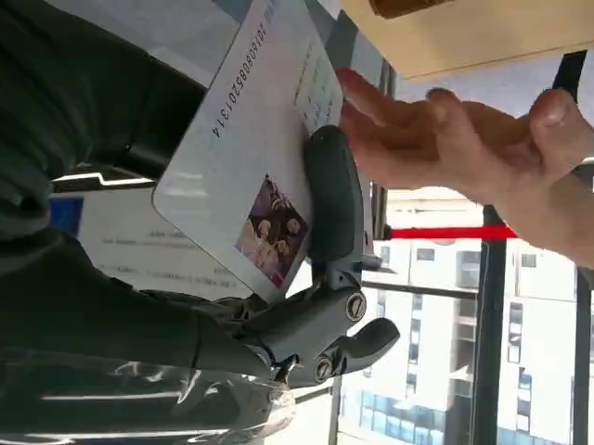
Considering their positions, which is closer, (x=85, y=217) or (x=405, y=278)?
(x=405, y=278)

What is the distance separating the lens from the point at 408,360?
140.37 inches

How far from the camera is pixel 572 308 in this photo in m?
2.818

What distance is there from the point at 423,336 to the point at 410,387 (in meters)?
0.473

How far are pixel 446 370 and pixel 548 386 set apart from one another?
78.8cm

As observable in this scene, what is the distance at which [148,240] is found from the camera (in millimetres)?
4179

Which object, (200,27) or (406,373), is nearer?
(200,27)

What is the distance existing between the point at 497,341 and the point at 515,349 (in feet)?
0.623

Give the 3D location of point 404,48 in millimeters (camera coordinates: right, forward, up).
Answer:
(141, 516, 228)

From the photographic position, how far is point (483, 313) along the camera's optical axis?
9.893 ft

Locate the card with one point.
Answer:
[255,140]

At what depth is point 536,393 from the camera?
286.3cm

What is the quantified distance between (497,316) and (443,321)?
0.534m

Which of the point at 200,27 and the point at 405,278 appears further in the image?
the point at 405,278

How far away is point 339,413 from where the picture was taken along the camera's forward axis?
3884mm

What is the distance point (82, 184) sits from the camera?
519.0 centimetres

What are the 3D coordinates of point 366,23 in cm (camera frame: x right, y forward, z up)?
(8.3, 47.6, 23.9)

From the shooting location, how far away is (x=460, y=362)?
10.825ft
